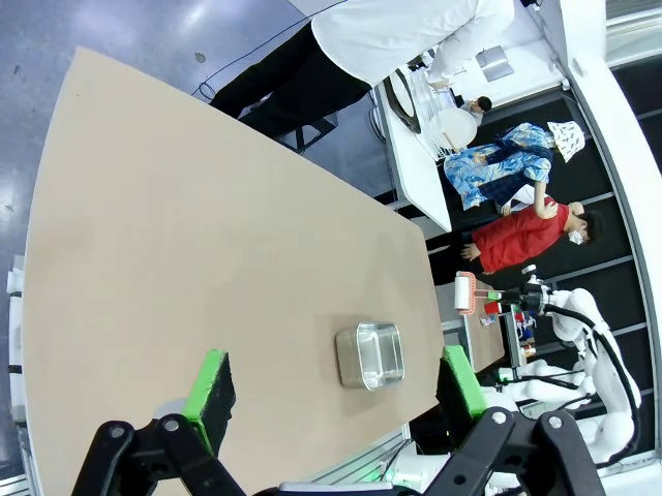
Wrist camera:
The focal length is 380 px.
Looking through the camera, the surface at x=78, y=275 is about 32 centimeters away.
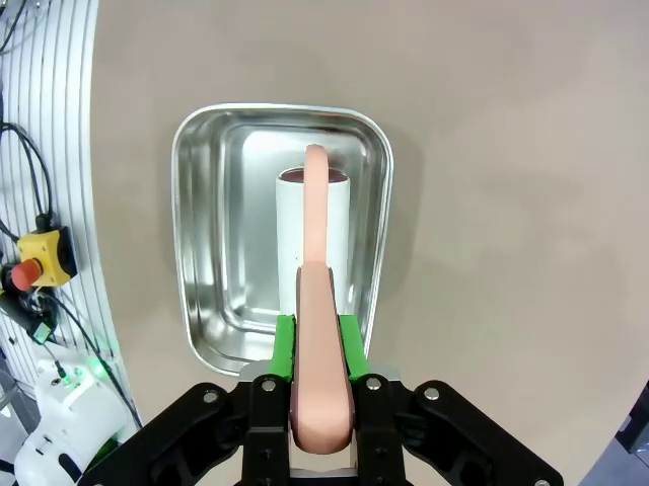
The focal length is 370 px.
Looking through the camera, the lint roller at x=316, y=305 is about 14 centimeters away.
